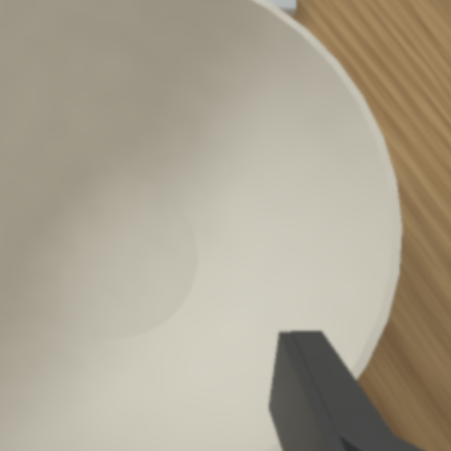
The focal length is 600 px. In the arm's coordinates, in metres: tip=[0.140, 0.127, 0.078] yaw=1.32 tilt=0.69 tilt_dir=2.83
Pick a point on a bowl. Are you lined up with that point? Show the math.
Bowl: pixel (111, 219)
Where the gripper would land if it went straight down: (105, 397)
Error right in the image ≈ 0.000 m
Error up in the image ≈ 0.077 m
Image right, in the arm's axes = (cos(yaw), sin(yaw)) = (cos(1.32), sin(1.32)) = (0.248, 0.969)
Image up, in the arm's axes = (-sin(yaw), cos(yaw)) = (-0.969, 0.248)
Move = error right × image right + error up × image up = 0.000 × (0.248, 0.969) + 0.077 × (-0.969, 0.248) = (-0.075, 0.019) m
Target = tip + move = (0.140, 0.127) + (-0.075, 0.019) = (0.065, 0.146) m
Distance to move = √((-0.075)² + 0.019²) = 0.077 m
Lined up (within 0.02 m)? 0.077 ≥ 0.02, so no
